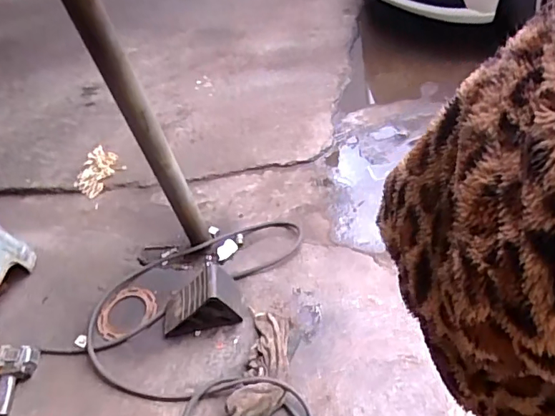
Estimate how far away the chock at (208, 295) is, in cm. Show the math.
Endpoints: (166, 306), (244, 306)
Real span ~ 23.8 cm
Apparent span = 244 - 166 = 78 px
Focal length ~ 480 px
Depth = focal length * real span / apparent span = 480 * 23.8 / 78 = 146.5 cm
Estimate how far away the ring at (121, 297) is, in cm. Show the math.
Endpoints: (96, 327), (155, 294)
Real span ~ 21.9 cm
Apparent span = sqrt((155 - 96)**2 + (327 - 294)**2) = 68 px
Depth = focal length * real span / apparent span = 480 * 21.9 / 68 = 154.6 cm
